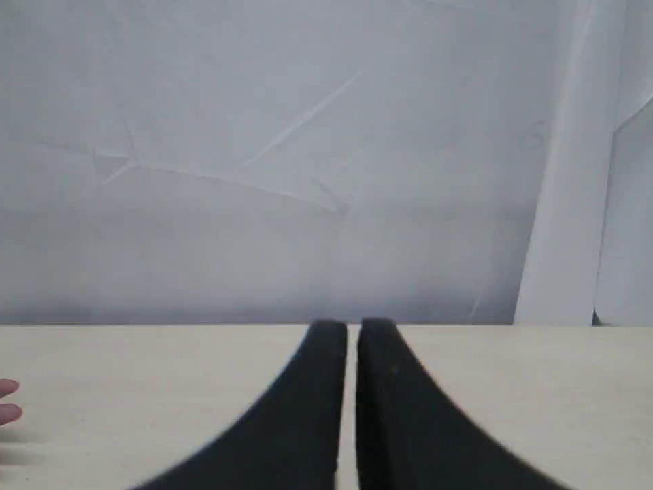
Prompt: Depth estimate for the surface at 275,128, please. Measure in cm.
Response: 65 cm

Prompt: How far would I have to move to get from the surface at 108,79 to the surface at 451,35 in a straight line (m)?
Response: 0.35 m

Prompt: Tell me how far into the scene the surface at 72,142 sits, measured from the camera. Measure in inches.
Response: 25 in

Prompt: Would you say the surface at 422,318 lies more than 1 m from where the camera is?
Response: nope

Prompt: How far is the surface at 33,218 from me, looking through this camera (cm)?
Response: 67 cm

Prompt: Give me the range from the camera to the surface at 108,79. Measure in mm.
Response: 622 mm

